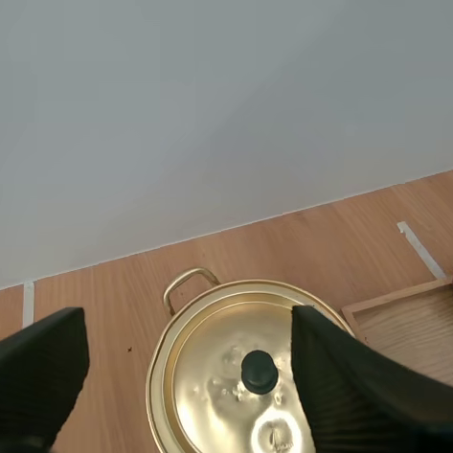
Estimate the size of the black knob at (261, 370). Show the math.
Physical span ≈ 2.6 cm
Endpoints: (241, 378), (275, 366)
Span in pixels = √((275 - 241)² + (378 - 366)²) = 36 px
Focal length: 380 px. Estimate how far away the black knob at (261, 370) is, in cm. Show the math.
Distance from the camera = focal length × physical span / span in pixels = 380 × 2.6 / 36 = 27.4 cm
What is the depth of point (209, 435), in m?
0.27
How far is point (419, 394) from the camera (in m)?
0.06
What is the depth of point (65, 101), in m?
0.29
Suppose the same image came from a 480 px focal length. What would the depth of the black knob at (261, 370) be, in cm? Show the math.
Distance from the camera = focal length × physical span / span in pixels = 480 × 2.6 / 36 = 34.7 cm
